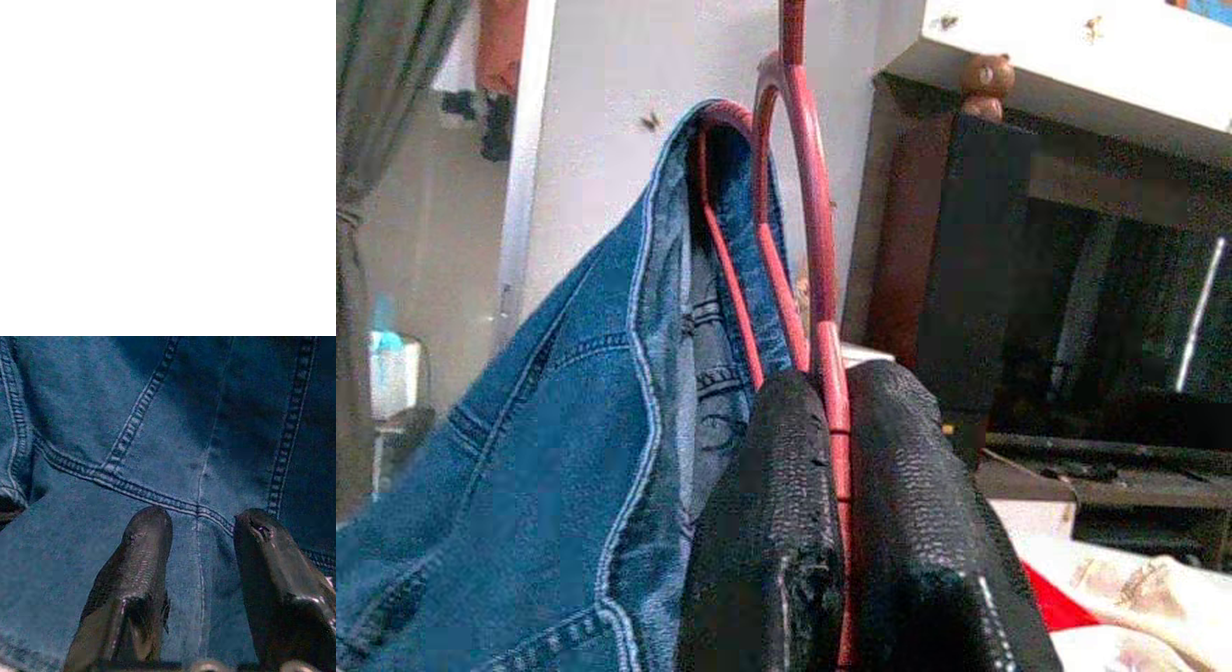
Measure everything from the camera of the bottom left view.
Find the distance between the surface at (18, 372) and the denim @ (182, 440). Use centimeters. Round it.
Roughly 13cm.
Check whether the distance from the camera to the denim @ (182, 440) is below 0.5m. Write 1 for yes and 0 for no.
1
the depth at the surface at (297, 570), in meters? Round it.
Its depth is about 0.06m.
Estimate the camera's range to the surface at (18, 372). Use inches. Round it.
Depth: 8in.
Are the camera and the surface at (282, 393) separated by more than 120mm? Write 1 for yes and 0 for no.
1
